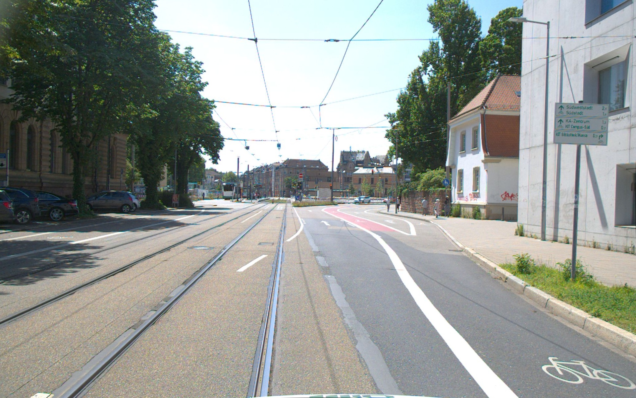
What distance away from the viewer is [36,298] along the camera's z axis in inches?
284

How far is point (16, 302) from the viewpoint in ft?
23.1

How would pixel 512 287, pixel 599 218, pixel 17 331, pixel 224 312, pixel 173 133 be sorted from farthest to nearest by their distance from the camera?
1. pixel 173 133
2. pixel 599 218
3. pixel 512 287
4. pixel 224 312
5. pixel 17 331

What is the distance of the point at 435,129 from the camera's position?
2332 inches

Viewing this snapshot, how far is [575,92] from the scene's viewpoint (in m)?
20.2

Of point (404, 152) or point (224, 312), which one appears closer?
point (224, 312)

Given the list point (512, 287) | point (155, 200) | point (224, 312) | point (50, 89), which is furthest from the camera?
point (155, 200)

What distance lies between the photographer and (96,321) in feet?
20.1

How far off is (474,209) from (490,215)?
1.74m

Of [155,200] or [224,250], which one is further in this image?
[155,200]

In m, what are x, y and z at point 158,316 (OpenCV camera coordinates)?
(-2.00, 1.40, 6.52)

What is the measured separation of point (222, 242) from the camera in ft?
52.2

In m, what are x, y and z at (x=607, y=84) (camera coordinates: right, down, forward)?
(10.27, -3.83, 19.34)

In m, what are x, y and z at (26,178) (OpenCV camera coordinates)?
(-19.41, -1.07, 35.00)

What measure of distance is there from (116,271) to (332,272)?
4.12 meters

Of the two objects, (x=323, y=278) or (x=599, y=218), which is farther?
(x=599, y=218)

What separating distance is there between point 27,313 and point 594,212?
18.0m

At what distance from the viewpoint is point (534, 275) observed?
11.3 meters

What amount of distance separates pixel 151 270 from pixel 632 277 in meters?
9.86

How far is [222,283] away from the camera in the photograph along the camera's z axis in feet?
29.1

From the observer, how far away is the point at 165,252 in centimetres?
1314

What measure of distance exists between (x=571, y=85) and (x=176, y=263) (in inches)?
656

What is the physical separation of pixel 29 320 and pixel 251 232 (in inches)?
568
